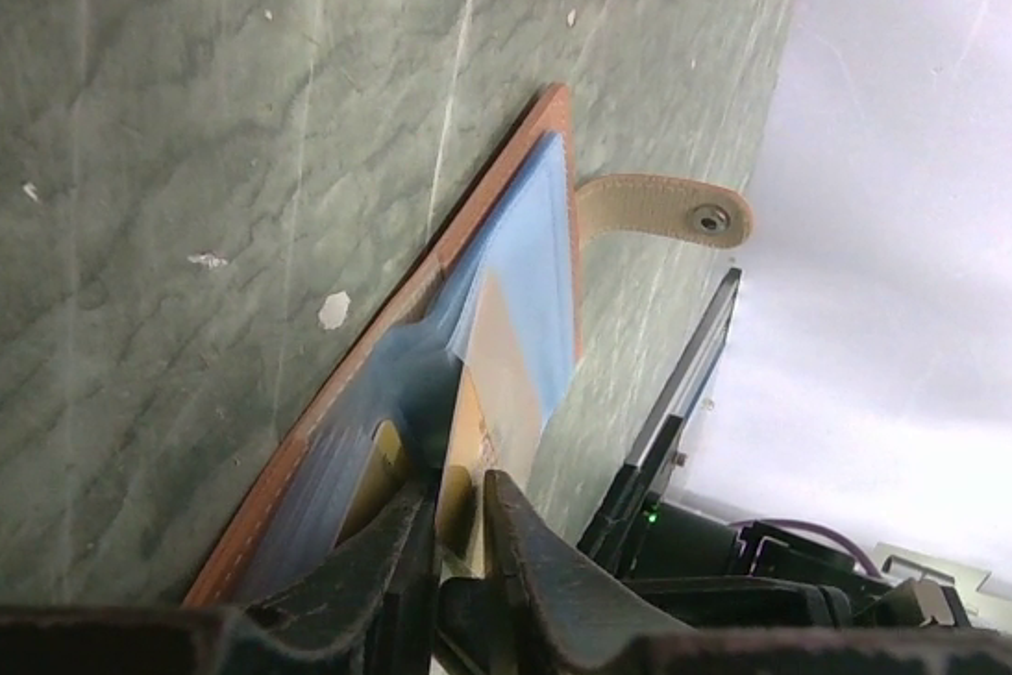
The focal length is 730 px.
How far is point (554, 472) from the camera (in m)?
0.278
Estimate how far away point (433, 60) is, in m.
0.122
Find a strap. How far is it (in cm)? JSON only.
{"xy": [683, 209], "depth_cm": 20.0}
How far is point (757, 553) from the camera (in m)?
0.411
